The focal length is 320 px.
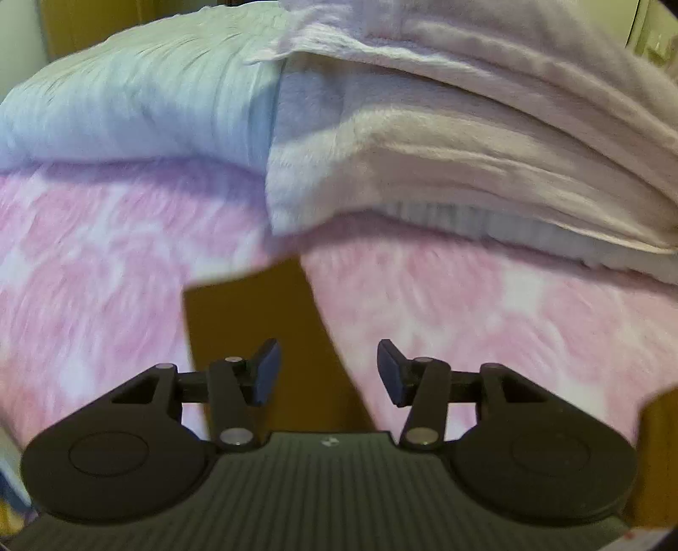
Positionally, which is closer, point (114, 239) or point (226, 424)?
point (226, 424)

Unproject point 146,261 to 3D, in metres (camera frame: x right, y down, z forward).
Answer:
(-0.167, -0.010, 0.259)

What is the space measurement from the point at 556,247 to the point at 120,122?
456 millimetres

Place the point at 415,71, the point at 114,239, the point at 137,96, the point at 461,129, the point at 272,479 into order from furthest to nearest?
the point at 114,239, the point at 137,96, the point at 461,129, the point at 415,71, the point at 272,479

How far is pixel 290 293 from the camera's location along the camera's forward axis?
251 millimetres

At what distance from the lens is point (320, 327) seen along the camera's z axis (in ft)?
0.78

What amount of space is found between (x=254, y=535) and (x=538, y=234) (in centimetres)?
31.4

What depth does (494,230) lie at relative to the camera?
0.27 meters

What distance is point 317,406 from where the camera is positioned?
0.666 feet

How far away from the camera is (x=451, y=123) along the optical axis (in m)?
0.20

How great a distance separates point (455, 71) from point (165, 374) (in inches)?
9.17

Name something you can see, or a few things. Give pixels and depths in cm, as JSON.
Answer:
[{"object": "pale blue quilt", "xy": [140, 106], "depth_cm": 23.2}]

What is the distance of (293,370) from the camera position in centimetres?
21.7

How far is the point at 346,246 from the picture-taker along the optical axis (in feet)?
0.92

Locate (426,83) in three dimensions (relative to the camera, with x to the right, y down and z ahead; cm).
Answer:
(7.0, -13.4, 19.0)

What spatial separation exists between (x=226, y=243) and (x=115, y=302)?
0.381 ft

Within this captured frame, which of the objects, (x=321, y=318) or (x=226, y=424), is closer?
(x=226, y=424)

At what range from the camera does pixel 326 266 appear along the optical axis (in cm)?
26.7
